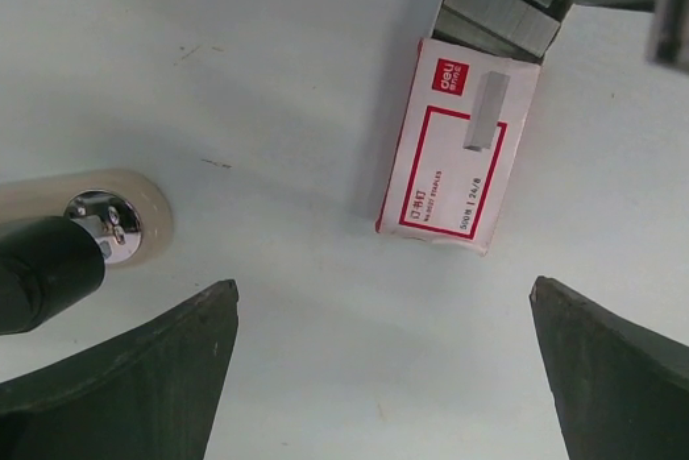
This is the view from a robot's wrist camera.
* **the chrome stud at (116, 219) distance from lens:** 18.3cm
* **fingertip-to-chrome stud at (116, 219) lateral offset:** 9.6cm to the left
